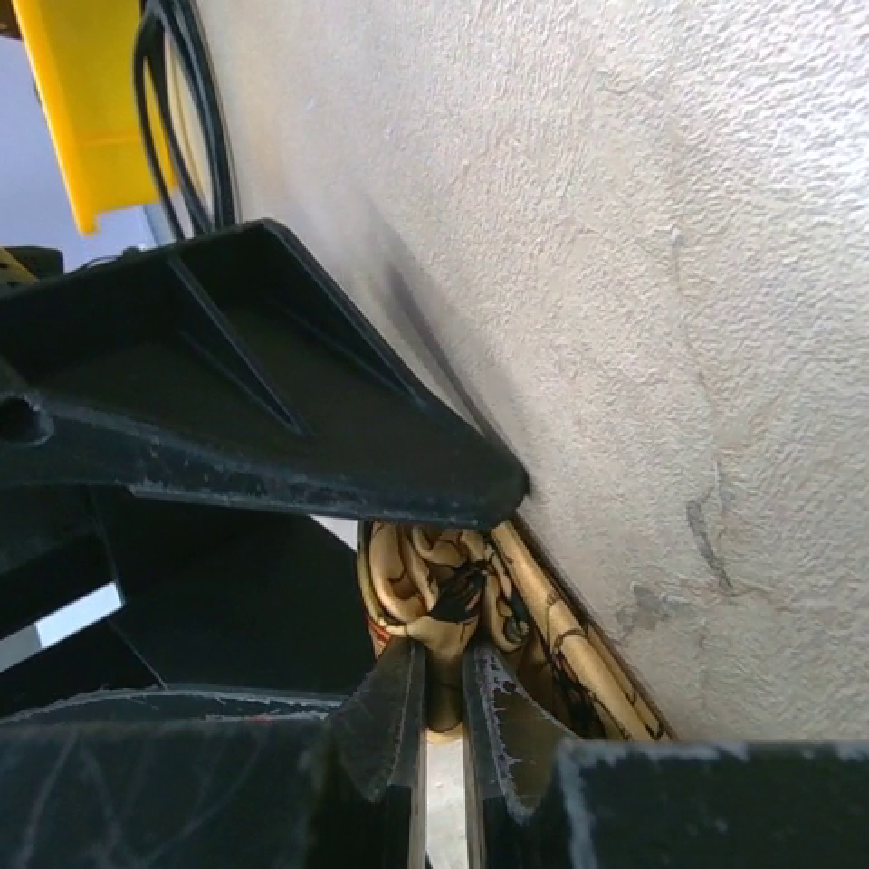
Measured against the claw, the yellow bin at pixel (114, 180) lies left.
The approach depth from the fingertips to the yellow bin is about 14.9 inches.
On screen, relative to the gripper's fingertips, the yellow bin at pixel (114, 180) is higher.
